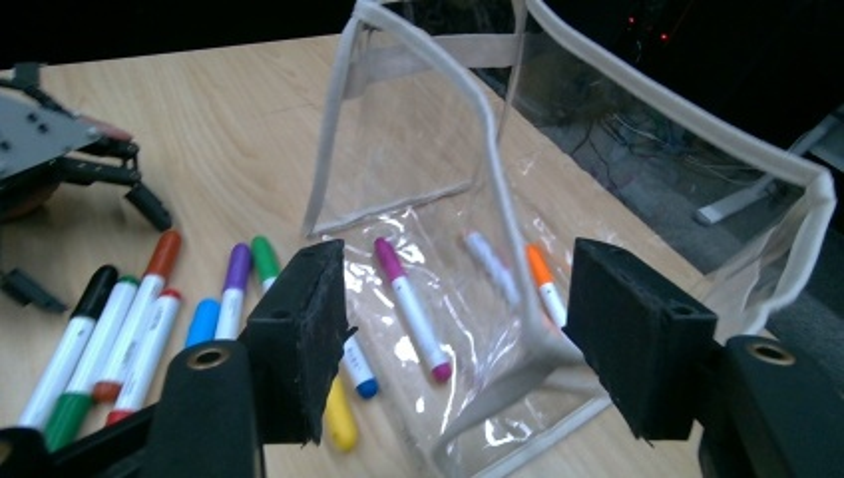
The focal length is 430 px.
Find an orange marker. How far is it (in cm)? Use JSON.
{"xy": [160, 267], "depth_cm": 32.3}
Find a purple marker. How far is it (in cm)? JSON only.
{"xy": [434, 357], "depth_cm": 32.1}
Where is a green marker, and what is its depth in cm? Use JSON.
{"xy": [265, 259], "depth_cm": 34.4}
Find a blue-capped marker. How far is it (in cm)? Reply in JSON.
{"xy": [206, 313], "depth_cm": 30.7}
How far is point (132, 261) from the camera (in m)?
0.338
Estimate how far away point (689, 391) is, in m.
0.072
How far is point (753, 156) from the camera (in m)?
0.204
